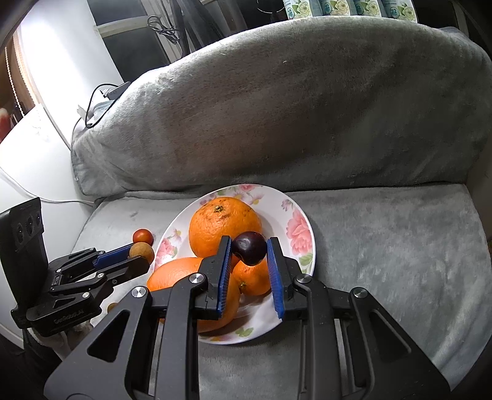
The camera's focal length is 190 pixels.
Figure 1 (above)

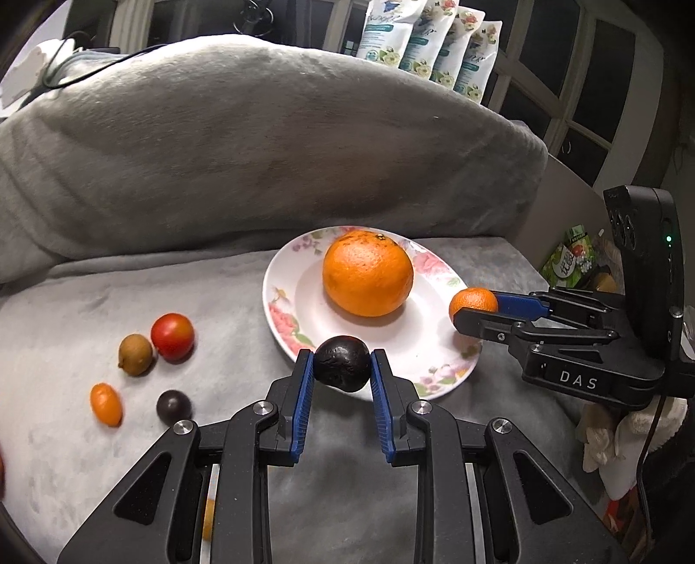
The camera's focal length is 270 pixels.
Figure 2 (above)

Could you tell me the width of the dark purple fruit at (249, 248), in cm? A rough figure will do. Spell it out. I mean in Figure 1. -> two centimetres
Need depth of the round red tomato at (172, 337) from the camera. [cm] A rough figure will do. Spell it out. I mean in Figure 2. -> fifteen centimetres
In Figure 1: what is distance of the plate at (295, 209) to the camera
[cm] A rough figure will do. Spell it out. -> eighteen centimetres
